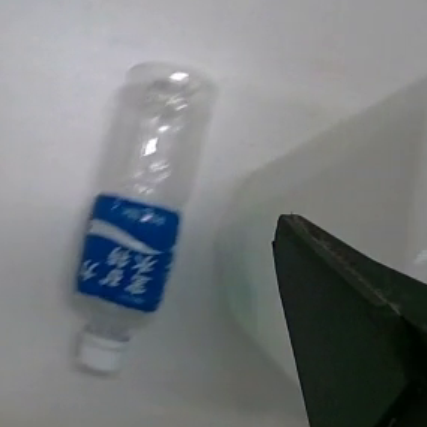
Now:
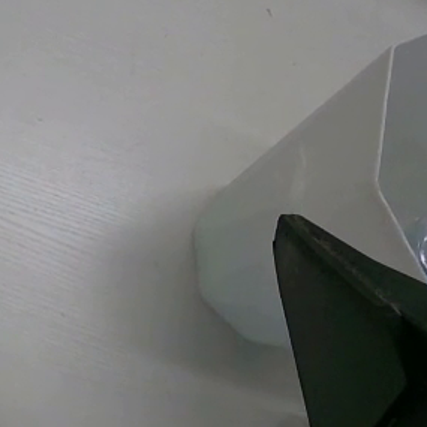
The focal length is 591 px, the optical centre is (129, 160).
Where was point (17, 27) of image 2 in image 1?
out of view
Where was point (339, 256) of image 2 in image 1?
on the gripper
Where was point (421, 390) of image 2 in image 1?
on the gripper
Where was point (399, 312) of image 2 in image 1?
on the gripper
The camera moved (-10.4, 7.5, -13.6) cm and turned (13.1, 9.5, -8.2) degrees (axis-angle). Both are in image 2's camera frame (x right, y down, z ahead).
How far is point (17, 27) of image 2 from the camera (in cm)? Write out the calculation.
In image 1: out of view, so can't triangulate
Depth by eye ≈ 56.4 cm
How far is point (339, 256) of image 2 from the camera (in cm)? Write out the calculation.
In image 1: it moves with the camera, so can't triangulate
Depth by eye ≈ 11.1 cm
